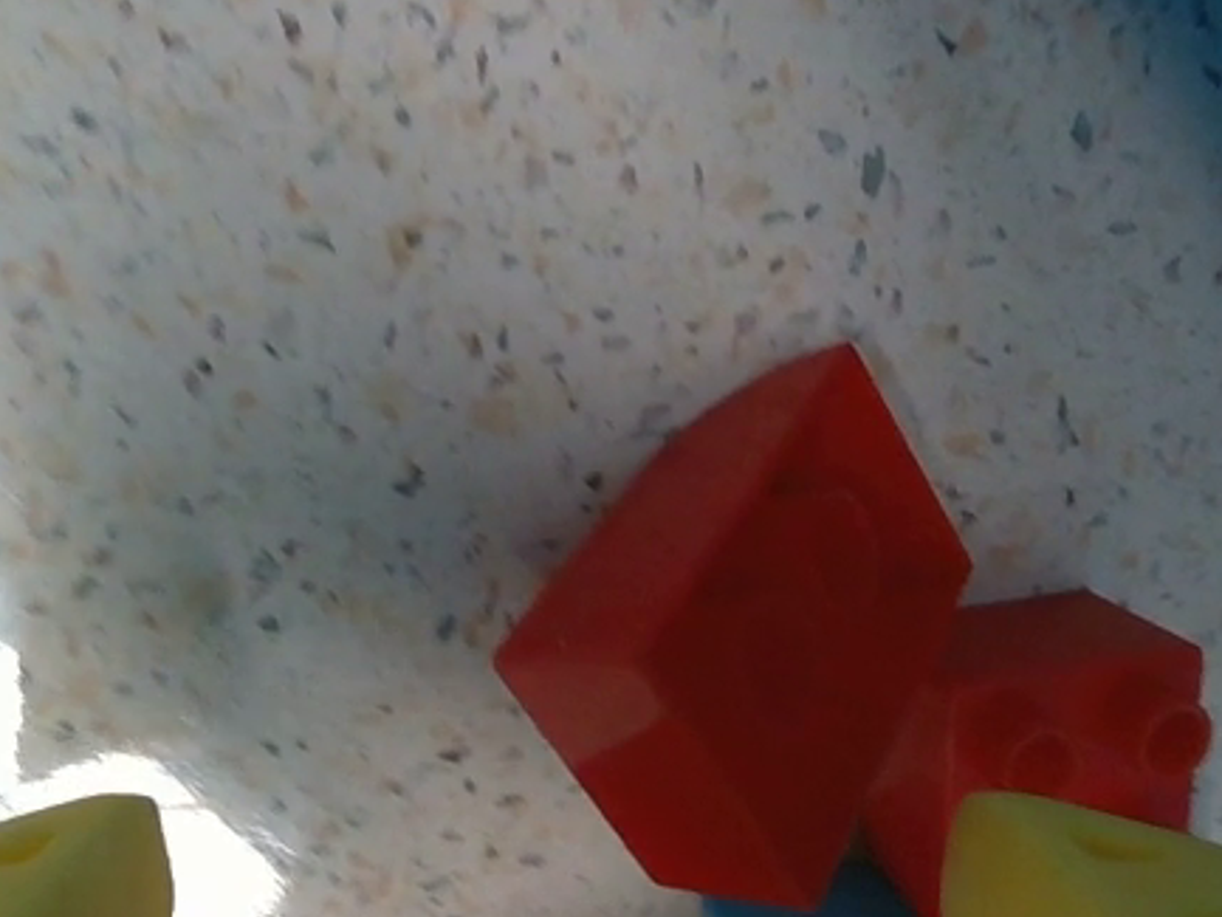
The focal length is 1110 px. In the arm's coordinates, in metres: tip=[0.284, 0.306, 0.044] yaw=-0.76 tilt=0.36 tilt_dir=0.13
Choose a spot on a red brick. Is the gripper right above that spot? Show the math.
Red brick: at (740, 627)
Going straight down, the gripper lands at: (485, 693)
Error right in the image ~ 0.019 m
Error up in the image ~ 0.016 m
Image right, in the arm's axes = (cos(yaw), sin(yaw)) = (cos(-0.76), sin(-0.76)) = (0.725, -0.689)
Image up, in the arm's axes = (-sin(yaw), cos(yaw)) = (0.689, 0.725)
Move = error right * image right + error up * image up = 0.019 * (0.725, -0.689) + 0.016 * (0.689, 0.725) = (0.025, -0.001) m
Goal = tip + move = (0.284, 0.306) + (0.025, -0.001) = (0.309, 0.305) m
Distance to move = sqrt(0.025**2 + (-0.001)**2) = 0.025 m
Lined up (within 0.02 m)? 0.025 >= 0.02, so no
